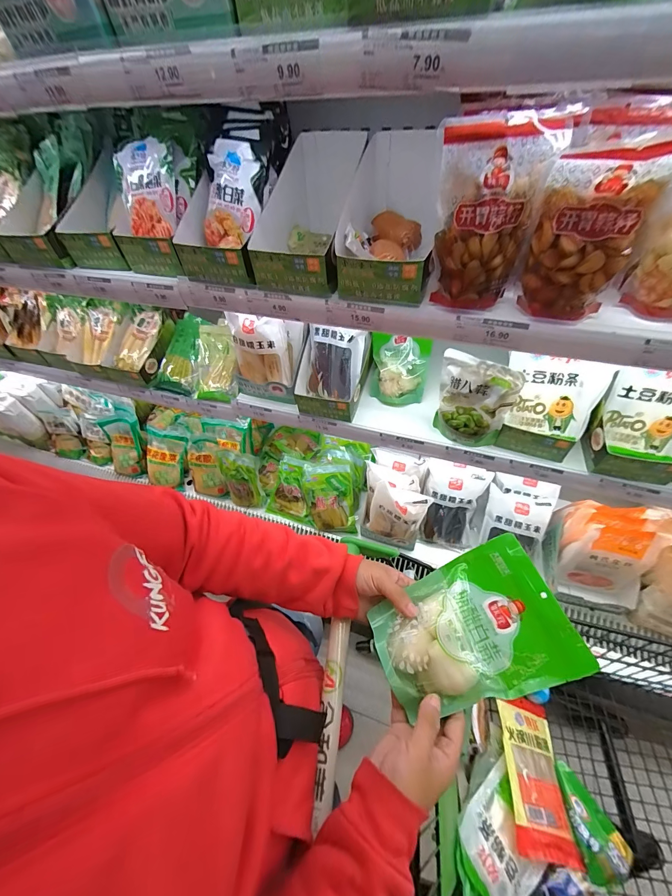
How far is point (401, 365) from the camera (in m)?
0.769
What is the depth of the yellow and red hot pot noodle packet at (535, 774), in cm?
66.8
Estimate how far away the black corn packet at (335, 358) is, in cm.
78.5
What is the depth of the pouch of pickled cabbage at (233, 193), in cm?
56.4
